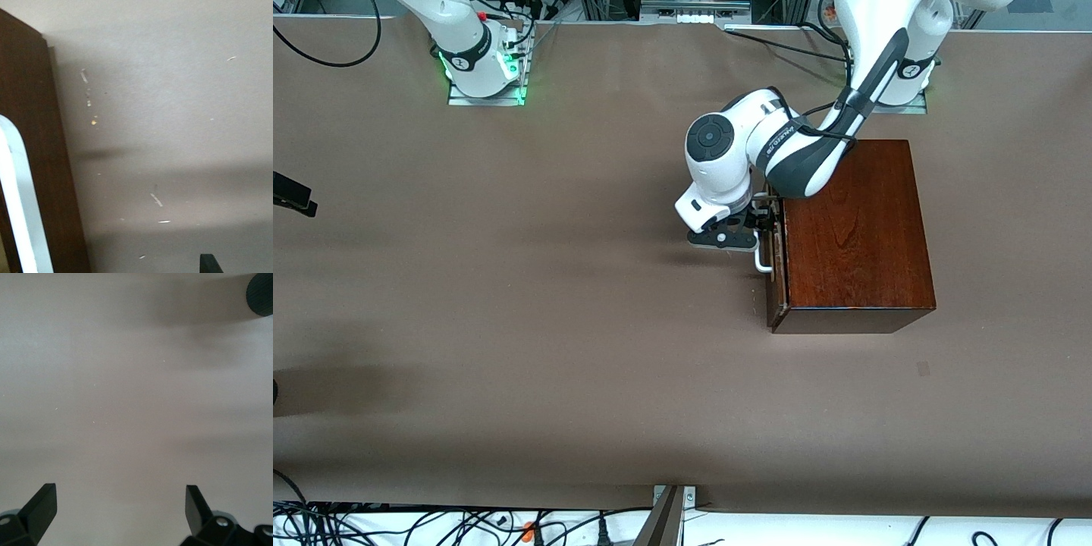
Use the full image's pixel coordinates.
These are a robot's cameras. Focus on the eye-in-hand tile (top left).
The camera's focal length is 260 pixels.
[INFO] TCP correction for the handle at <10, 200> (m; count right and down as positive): (-0.049, -0.049)
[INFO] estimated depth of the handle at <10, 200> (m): 0.118
